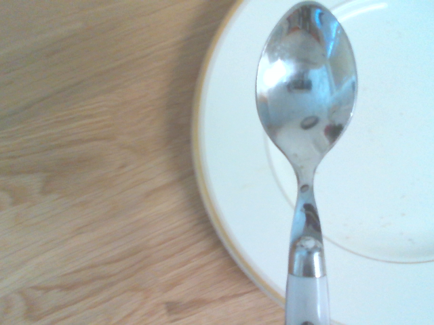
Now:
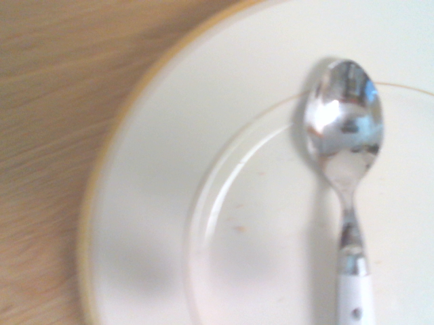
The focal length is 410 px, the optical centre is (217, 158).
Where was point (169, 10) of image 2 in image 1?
out of view
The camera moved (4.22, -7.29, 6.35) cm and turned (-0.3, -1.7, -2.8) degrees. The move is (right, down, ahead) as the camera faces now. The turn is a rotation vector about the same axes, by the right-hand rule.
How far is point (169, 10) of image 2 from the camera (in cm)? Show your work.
In image 1: out of view, so can't triangulate
Depth by eye ~ 22.5 cm
